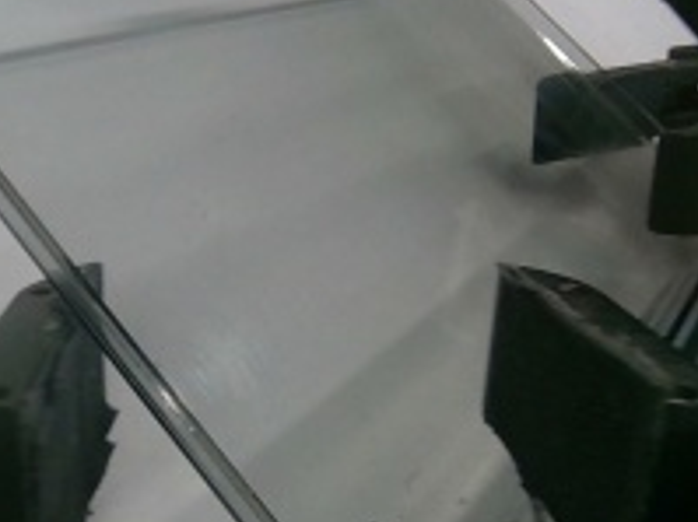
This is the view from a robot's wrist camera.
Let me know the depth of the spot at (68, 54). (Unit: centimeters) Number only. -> 15.1
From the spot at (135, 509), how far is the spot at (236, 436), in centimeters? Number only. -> 2.4
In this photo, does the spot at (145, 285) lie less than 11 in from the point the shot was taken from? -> Yes
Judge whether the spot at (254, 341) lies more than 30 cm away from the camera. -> No
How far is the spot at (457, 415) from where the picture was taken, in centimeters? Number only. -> 16.8
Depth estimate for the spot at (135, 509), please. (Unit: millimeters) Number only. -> 110
